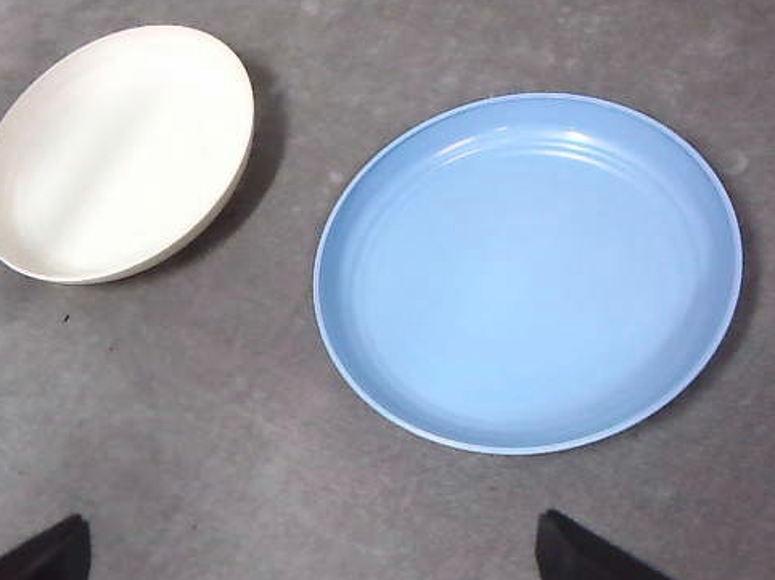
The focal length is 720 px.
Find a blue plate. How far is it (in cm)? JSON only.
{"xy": [531, 261], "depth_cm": 37.3}
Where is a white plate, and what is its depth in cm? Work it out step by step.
Pixel: (116, 156)
Opposite edges: (8, 265), (227, 47)
Apparent size = √((227 - 8)² + (265 - 47)²) = 309 px
True size ≈ 19.6 cm
Distance = focal length × true size / apparent size = 720 × 19.6 / 309 = 45.7 cm
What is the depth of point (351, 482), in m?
0.360
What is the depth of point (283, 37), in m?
0.498
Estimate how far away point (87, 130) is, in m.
0.507
